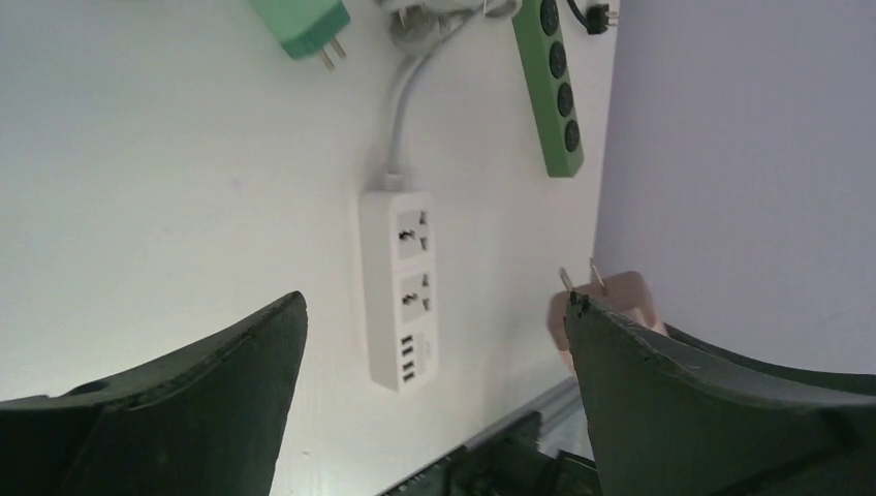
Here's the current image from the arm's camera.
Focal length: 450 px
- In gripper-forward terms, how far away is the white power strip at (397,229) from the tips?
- Roughly 131 millimetres.
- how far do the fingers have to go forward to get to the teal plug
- It's 172 millimetres.
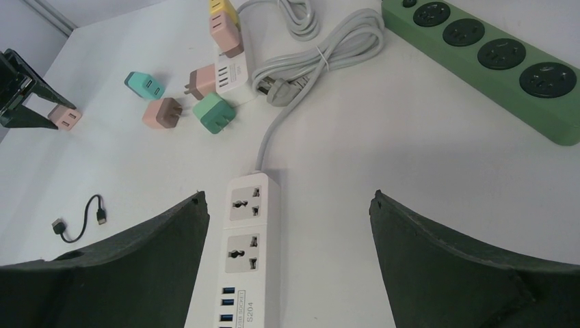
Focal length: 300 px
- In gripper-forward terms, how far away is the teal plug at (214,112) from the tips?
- Roughly 210 millimetres.
